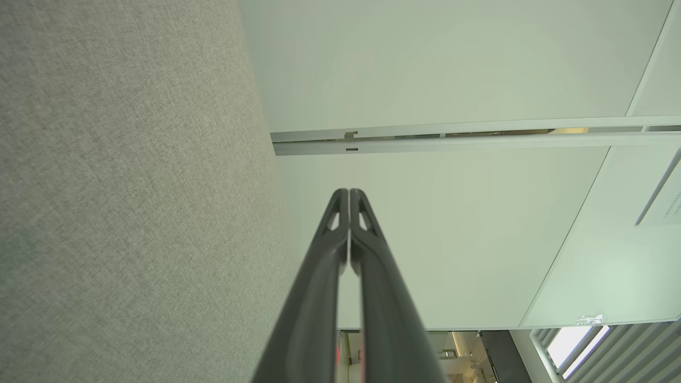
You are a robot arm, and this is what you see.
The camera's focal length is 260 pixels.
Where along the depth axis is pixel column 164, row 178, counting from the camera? 0.190 meters.
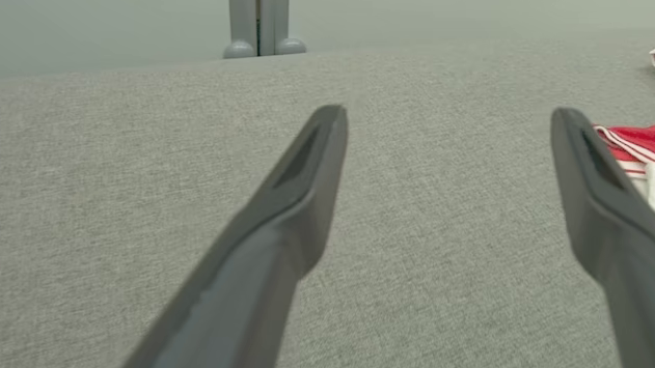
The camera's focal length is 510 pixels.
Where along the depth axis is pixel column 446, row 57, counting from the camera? 0.426 meters.
